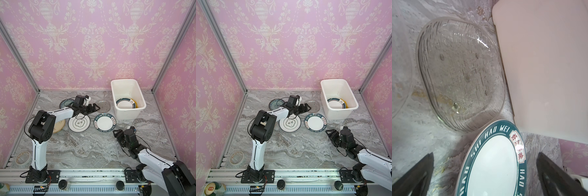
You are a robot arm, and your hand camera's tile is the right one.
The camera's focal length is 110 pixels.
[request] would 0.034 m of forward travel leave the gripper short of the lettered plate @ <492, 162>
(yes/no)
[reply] Yes
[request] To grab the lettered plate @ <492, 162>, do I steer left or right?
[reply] My answer: right.
